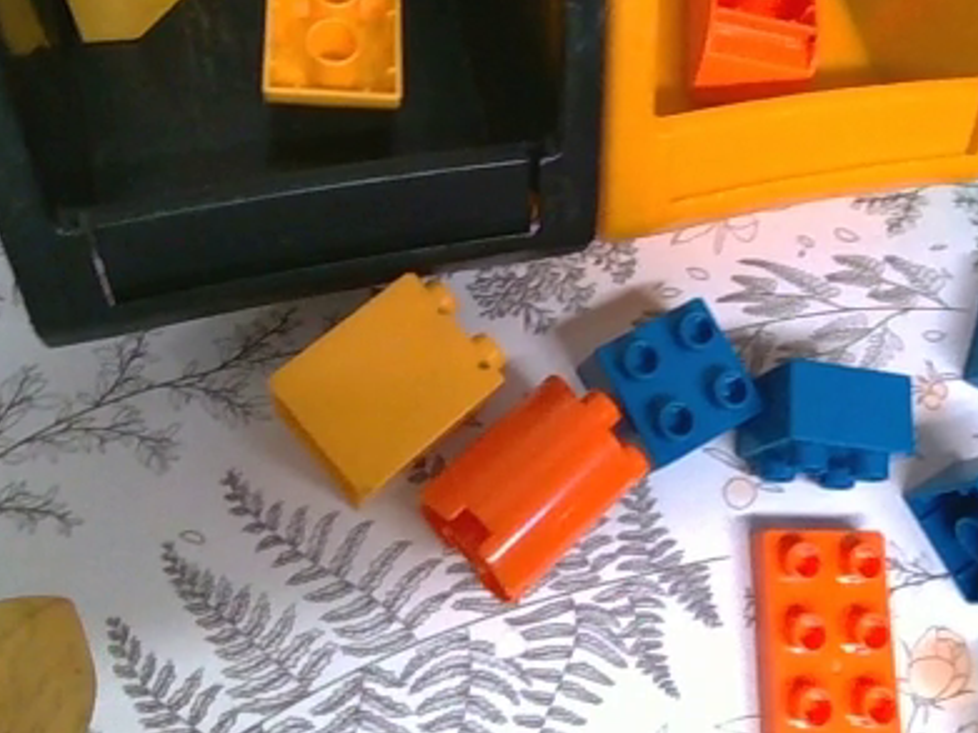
On a round trip from its current spot to the long red-orange brick seen at <834, 666> and back, does the gripper's return leg head left in the camera view?
a. no
b. yes
b.
Were the wrist camera rolled upside down about its lens axis, would the yellow brick seen at <388, 386> show up to the left or right of the long red-orange brick seen at <834, 666>?
a. left
b. right
b.
